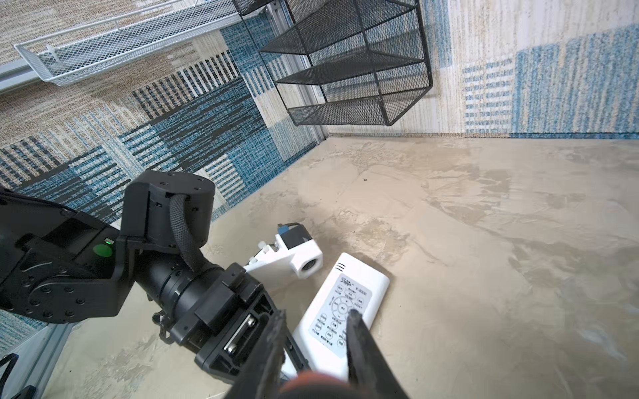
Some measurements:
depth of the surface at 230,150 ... 62.5 cm
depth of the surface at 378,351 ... 6.9 cm
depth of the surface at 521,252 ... 20.3 cm
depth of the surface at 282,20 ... 59.6 cm
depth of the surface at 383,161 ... 43.4 cm
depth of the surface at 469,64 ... 35.5 cm
